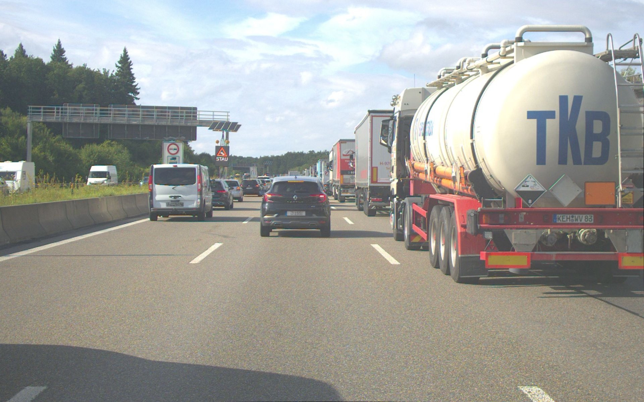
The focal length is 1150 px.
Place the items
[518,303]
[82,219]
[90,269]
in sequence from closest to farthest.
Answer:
[518,303]
[90,269]
[82,219]

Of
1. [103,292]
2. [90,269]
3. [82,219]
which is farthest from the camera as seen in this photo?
[82,219]

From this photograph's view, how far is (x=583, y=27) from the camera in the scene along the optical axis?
15413 mm

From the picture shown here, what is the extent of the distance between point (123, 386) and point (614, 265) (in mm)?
9920

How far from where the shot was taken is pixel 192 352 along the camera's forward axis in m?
9.97

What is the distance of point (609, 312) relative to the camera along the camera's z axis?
13044 millimetres

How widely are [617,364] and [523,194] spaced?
5580mm

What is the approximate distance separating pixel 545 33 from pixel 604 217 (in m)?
2.71

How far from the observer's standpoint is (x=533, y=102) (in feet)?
47.8

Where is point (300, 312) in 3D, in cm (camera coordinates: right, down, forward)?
(-22, 129, 1299)

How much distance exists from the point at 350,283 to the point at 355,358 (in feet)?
22.2

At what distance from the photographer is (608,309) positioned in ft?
43.9

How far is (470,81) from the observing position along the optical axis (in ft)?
69.9

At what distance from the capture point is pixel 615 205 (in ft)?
47.2

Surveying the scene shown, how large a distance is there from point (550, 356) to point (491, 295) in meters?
4.97

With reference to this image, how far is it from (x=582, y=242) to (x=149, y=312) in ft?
23.4

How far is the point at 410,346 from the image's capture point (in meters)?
10.4

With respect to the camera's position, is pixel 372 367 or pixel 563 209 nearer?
pixel 372 367

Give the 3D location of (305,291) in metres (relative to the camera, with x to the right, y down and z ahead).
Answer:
(-0.19, 1.25, 15.22)

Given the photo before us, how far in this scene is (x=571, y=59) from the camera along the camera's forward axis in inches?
579

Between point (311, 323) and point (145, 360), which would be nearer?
point (145, 360)

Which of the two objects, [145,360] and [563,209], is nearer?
[145,360]

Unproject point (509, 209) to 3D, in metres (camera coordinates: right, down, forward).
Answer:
(2.60, 0.17, 15.72)
